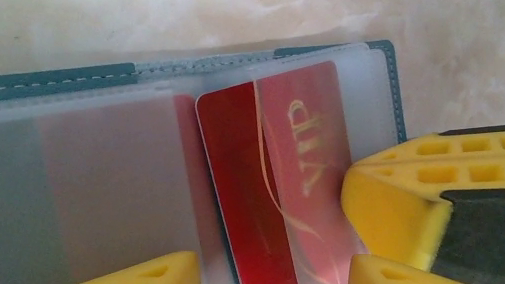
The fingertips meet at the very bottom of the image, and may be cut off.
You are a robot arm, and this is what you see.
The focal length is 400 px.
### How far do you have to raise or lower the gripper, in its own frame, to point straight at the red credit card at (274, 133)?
up 0.9 in

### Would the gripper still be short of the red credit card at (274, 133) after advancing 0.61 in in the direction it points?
yes

